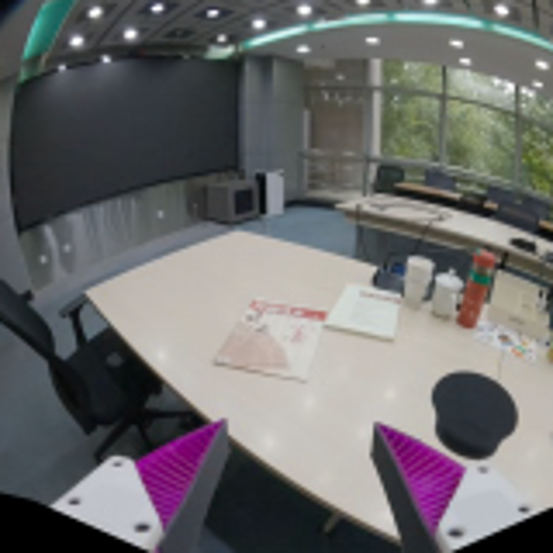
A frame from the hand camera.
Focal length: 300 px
can see the booklet:
yes
depth at the point at <126, 174> (metres):
3.56
distance between the point at <419, 216> and the point at <340, 95> (metres):
4.13
